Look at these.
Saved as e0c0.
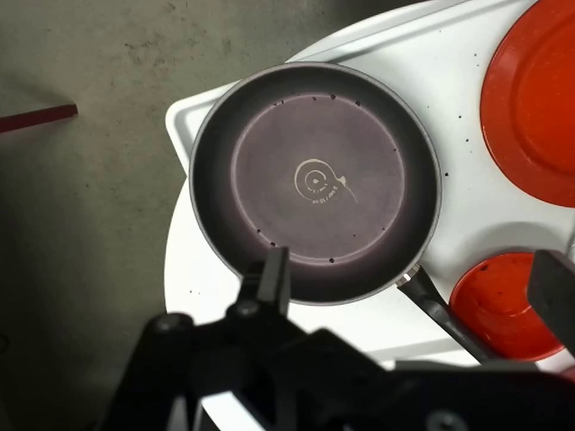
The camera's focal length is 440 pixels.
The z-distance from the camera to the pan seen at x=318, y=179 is 59 cm.
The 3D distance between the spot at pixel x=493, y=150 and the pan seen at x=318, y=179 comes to 22 cm.
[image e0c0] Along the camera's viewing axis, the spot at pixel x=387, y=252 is 59 cm out.
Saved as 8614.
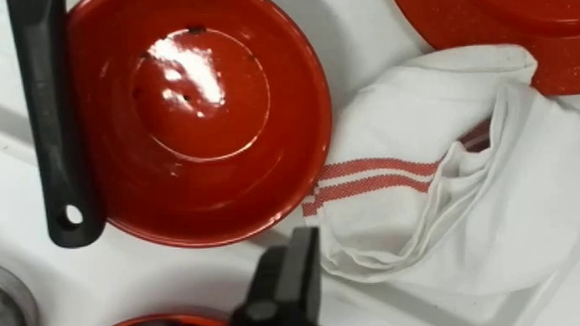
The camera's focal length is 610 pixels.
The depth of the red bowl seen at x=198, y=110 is 42 cm.
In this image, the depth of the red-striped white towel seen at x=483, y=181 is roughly 35 cm.
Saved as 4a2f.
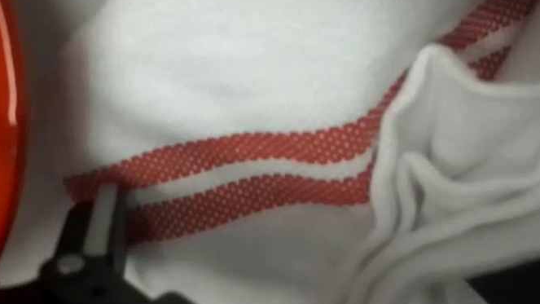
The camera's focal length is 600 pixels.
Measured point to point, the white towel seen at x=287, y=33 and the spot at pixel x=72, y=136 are 6 cm apart.
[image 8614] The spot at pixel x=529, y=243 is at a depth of 41 cm.
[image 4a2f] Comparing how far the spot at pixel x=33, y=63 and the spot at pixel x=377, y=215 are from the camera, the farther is the spot at pixel x=33, y=63.
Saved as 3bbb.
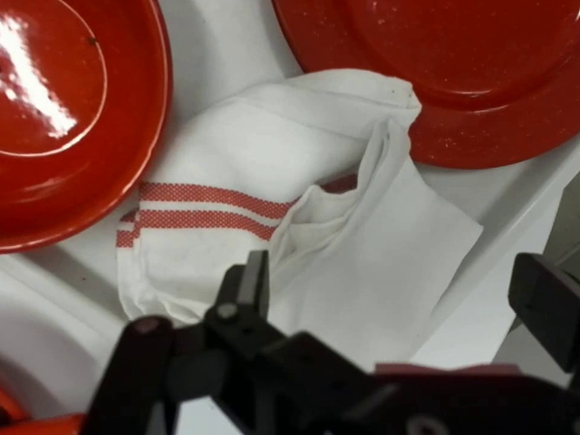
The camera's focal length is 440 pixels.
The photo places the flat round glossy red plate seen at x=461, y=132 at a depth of 27 cm.
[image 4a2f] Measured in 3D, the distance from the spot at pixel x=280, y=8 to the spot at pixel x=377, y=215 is 5 cm.
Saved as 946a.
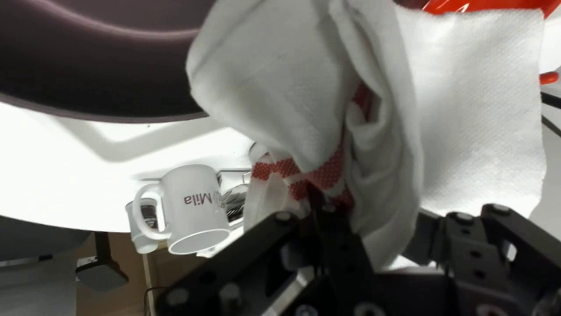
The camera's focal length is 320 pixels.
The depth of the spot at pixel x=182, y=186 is 42 cm.
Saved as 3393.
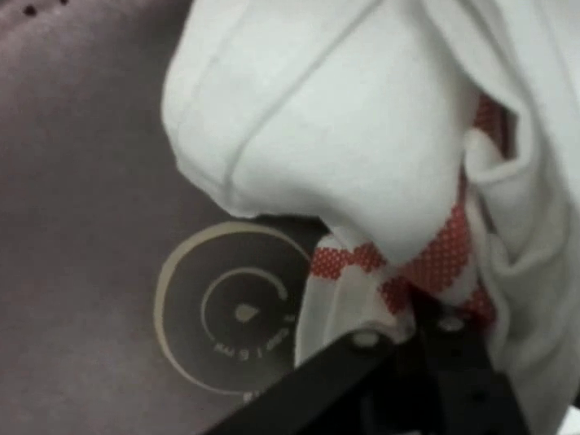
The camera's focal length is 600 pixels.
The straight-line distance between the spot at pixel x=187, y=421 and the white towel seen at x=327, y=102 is 13 cm.
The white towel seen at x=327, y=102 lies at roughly 13 cm from the camera.
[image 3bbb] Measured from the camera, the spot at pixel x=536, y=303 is 13 cm away.
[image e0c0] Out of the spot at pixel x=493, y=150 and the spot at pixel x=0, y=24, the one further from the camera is the spot at pixel x=0, y=24.
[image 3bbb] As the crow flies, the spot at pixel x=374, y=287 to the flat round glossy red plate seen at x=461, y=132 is 11 cm.
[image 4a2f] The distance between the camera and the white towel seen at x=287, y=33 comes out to 13 cm.
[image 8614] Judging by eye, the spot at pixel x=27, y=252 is 45 cm from the camera.
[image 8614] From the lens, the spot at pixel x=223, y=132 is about 42 cm away.
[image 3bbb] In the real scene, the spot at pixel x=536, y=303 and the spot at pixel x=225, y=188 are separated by 16 cm, point to point.
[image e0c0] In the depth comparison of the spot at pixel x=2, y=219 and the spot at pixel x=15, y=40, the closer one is the spot at pixel x=15, y=40.
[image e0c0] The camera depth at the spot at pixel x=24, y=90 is 163 cm.
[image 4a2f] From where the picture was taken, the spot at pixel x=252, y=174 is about 15 cm away.
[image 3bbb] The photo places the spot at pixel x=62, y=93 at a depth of 25 cm.
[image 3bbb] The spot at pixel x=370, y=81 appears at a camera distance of 22 cm.
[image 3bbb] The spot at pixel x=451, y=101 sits 27 cm from the camera.
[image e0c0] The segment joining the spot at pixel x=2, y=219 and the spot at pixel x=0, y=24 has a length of 74 cm.
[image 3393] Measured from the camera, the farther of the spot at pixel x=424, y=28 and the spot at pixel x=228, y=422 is the spot at pixel x=424, y=28.
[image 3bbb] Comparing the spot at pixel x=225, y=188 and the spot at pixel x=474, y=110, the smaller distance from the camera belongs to the spot at pixel x=225, y=188.
